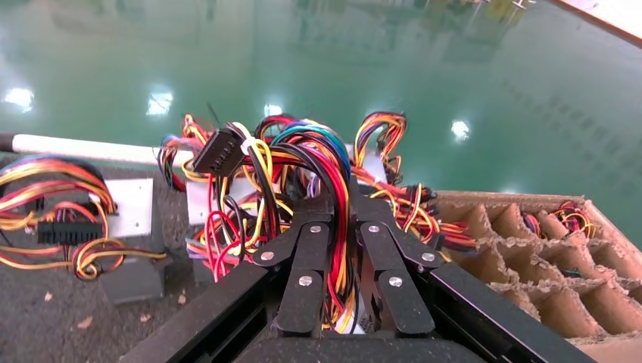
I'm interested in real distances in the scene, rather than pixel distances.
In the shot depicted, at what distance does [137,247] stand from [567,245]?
674mm

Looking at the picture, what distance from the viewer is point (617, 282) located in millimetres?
517

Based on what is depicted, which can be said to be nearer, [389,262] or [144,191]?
[389,262]

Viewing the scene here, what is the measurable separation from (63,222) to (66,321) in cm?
19.5

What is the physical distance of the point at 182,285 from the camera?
0.48 m

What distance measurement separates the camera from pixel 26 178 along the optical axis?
0.34 meters

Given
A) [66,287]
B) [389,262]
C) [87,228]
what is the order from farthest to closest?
[66,287] → [87,228] → [389,262]

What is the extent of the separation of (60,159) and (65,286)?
212 mm

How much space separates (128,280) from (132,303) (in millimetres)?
60

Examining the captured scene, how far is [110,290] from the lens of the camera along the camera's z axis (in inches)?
16.32

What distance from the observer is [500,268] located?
0.50 metres

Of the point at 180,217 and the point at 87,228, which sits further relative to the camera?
the point at 180,217

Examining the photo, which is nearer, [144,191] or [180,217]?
[144,191]

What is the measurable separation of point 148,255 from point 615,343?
0.61 meters

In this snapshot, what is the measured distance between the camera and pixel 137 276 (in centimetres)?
41.1

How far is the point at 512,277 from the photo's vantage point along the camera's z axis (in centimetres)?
48.7

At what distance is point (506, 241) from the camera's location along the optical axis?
0.55m

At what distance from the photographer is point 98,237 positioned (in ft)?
1.08

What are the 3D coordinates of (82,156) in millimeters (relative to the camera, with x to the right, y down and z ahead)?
(-388, -49, 531)

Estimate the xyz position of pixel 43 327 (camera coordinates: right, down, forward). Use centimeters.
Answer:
(-34.8, 17.8, 41.0)

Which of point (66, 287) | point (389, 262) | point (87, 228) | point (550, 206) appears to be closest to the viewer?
point (389, 262)

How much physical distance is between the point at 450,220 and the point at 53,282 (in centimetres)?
62.1

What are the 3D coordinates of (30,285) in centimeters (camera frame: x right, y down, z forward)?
(-38.8, 13.3, 43.7)
